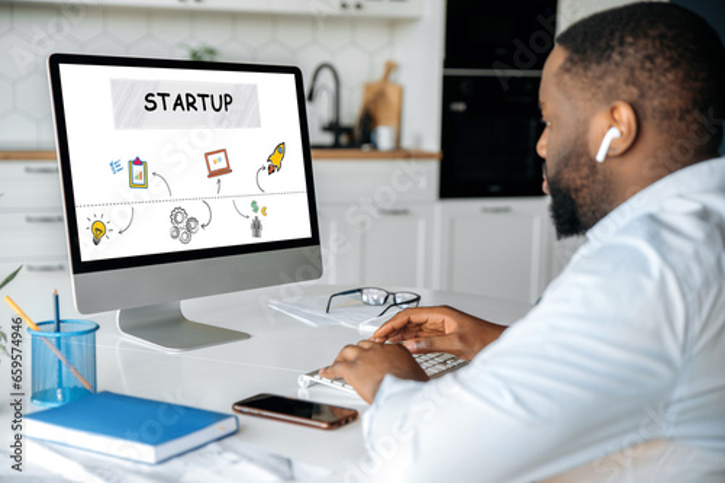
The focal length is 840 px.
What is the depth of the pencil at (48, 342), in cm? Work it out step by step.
Edge pixels: (4, 296), (92, 390)
Real size across the view ~ 17.1 cm
Size in pixels = sqrt((92 - 4)**2 + (390 - 296)**2) = 129 px
Depth = focal length * real size / size in pixels = 840 * 17.1 / 129 = 111.3 cm
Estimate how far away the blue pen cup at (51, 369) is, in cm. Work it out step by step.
Edge pixels: (61, 319), (61, 404)
Real size across the view ~ 11.3 cm
Size in pixels = 404 - 319 = 85 px
Depth = focal length * real size / size in pixels = 840 * 11.3 / 85 = 111.7 cm
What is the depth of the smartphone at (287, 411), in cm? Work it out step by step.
Edge pixels: (239, 401), (352, 422)
Real size across the view ~ 15.0 cm
Size in pixels = sqrt((352 - 239)**2 + (422 - 401)**2) = 115 px
Depth = focal length * real size / size in pixels = 840 * 15.0 / 115 = 109.6 cm
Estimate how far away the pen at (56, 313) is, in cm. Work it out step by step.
Edge pixels: (55, 289), (57, 332)
Real size across the view ~ 5.9 cm
Size in pixels = sqrt((57 - 55)**2 + (332 - 289)**2) = 43 px
Depth = focal length * real size / size in pixels = 840 * 5.9 / 43 = 115.3 cm
